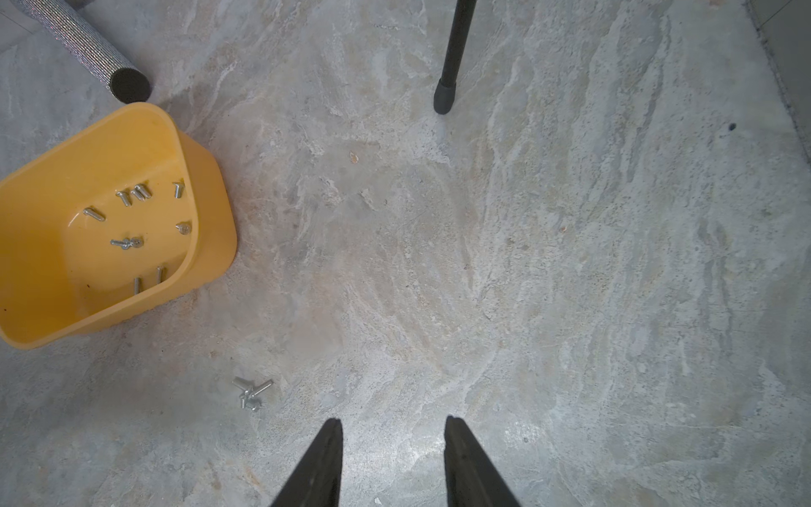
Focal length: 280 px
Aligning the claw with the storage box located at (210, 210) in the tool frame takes seven inches to the left and one inch up.
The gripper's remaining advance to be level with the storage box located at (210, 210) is eight inches.
